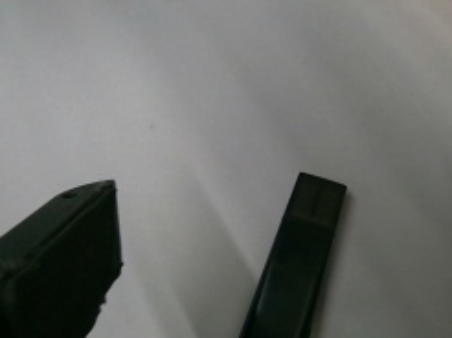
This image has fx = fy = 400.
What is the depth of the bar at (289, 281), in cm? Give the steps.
True size ≈ 1.6 cm
Edges: (263, 273), (319, 291)
Size in the image = √((319 − 263)² + (291 − 273)²) = 59 px
Distance = focal length × true size ÷ size in the image = 400 × 1.6 ÷ 59 = 10.8 cm
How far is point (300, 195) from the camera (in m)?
0.123
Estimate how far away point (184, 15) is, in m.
0.164
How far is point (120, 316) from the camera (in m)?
0.120
